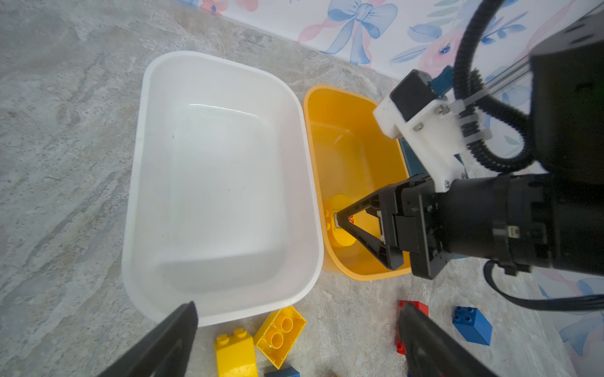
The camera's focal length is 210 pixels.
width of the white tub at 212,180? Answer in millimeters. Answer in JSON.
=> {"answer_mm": 163}
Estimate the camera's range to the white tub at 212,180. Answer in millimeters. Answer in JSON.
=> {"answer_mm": 252}
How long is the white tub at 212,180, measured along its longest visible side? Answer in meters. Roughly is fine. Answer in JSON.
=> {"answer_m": 0.25}
